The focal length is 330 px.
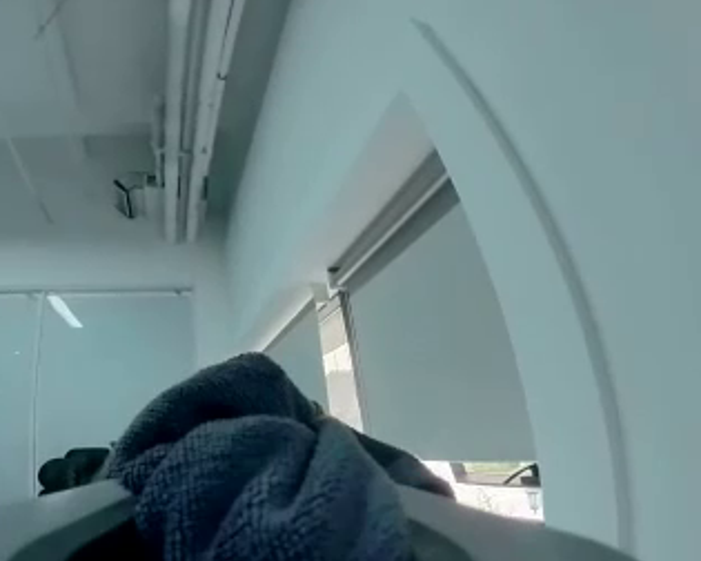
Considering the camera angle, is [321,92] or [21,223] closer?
[321,92]

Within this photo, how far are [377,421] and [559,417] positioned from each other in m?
0.761

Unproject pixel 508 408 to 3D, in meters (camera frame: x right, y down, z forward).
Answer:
(0.320, 0.242, 0.638)

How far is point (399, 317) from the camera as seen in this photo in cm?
97.5

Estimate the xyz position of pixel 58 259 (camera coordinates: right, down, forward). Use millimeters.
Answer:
(-2322, -224, 2068)

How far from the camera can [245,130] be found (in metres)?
2.241

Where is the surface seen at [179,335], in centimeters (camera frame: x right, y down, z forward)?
(-131.6, 41.9, 234.6)

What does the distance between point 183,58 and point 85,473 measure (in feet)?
6.641

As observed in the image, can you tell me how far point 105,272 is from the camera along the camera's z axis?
7.307ft

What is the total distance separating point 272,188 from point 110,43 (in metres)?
1.845

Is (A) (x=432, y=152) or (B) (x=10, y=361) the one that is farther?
(B) (x=10, y=361)

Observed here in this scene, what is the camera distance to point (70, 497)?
0.050m

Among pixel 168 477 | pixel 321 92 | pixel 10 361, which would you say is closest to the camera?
pixel 168 477

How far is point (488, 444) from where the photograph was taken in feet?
2.191

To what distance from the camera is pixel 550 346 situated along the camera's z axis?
0.395 metres

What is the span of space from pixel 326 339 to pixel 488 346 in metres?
0.737

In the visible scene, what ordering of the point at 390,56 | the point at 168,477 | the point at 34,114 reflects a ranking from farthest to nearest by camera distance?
1. the point at 34,114
2. the point at 390,56
3. the point at 168,477

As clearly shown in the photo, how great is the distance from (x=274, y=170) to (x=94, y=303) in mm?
1916

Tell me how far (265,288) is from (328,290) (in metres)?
0.289

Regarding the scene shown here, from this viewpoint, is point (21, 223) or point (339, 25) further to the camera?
point (21, 223)

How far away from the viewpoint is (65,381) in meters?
1.783

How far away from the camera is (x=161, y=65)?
6.588 feet

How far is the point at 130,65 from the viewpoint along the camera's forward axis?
1.913 m
